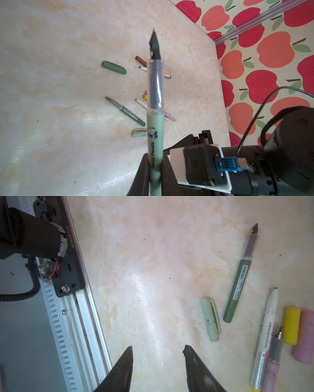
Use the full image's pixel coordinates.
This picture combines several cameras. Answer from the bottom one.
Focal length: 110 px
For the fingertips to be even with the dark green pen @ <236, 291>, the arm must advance 6 centimeters.
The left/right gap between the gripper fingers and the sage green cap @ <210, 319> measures 7 centimeters right.
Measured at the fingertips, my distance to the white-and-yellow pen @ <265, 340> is 14 centimeters.
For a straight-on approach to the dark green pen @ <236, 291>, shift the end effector 10 centimeters right and 2 centimeters up.
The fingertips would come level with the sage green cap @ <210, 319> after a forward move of 6 centimeters.
